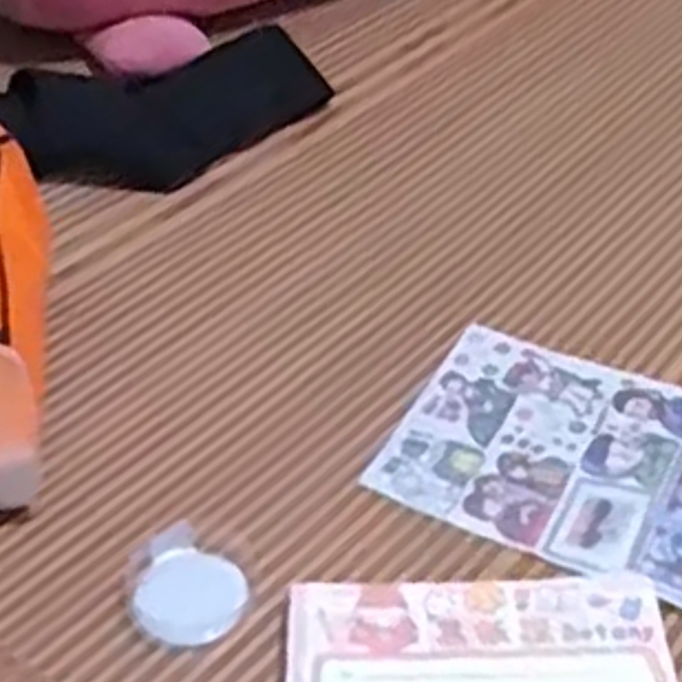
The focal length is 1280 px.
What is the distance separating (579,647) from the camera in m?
0.41

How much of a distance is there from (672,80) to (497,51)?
0.338ft

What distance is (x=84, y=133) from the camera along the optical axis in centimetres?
66.1

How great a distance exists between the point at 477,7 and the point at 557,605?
1.473ft

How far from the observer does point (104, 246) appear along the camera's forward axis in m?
0.59

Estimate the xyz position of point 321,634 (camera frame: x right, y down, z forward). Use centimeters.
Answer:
(-0.6, 9.2, 41.9)

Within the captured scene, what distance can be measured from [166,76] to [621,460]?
0.33 m

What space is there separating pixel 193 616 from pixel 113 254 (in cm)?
21.2

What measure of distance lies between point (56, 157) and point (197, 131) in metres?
0.07

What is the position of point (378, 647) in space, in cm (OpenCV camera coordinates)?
(1.2, 9.5, 41.5)

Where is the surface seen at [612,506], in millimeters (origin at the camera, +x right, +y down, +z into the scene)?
(99, 60, 471)

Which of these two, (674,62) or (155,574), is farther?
(674,62)

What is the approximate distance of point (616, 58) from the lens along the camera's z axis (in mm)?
732

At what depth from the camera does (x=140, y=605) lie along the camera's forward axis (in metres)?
0.43

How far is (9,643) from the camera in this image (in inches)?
17.04

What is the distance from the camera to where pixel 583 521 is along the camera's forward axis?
18.45 inches

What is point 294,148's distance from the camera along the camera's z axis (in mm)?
659

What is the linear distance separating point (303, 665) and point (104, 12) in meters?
0.43

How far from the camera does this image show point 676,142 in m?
0.68
